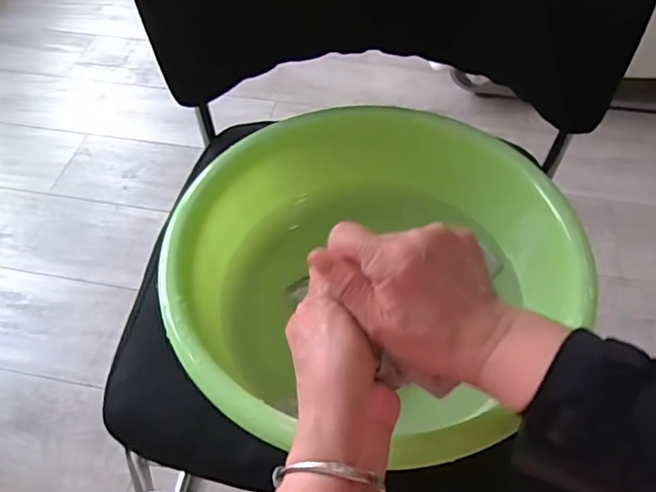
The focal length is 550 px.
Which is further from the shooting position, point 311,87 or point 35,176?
point 311,87

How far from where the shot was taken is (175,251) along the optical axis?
0.447 meters

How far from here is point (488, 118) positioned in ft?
4.394

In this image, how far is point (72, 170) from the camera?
1266mm

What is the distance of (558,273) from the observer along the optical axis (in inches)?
17.74

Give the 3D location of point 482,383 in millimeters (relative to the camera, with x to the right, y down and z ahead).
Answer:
(83, 74, 295)

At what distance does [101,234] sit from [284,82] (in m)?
0.632

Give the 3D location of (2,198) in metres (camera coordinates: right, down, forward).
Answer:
(-0.717, -0.105, 1.207)

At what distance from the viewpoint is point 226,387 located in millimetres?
378

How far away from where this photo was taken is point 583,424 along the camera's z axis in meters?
0.267

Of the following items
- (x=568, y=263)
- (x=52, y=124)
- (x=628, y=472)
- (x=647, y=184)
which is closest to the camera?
(x=628, y=472)

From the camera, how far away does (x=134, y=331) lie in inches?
20.64

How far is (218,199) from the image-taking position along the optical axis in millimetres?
505

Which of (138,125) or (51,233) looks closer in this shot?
(51,233)

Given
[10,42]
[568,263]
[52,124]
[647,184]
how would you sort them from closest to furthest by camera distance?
[568,263] < [647,184] < [52,124] < [10,42]

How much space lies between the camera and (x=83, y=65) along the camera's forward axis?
1.528 metres

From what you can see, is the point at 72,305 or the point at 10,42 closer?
the point at 72,305

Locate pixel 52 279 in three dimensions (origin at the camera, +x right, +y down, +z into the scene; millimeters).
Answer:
(-544, 66, 1082)

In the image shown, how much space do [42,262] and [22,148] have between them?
379 mm

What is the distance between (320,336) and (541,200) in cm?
27.3

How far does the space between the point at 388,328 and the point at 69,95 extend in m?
1.447

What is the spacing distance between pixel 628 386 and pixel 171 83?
499 millimetres

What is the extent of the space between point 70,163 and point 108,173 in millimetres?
107
